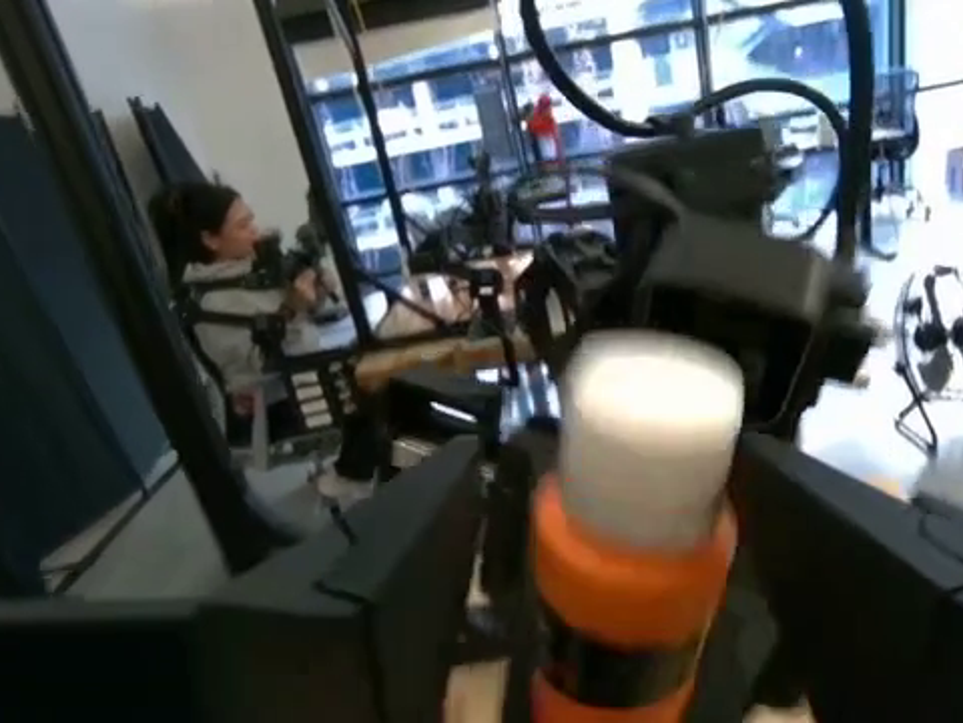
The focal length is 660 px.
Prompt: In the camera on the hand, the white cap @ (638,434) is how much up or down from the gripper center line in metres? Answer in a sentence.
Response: To bring the jaws onto the white cap @ (638,434) vertically in the wrist view, the gripper should travel 0.013 meters up.

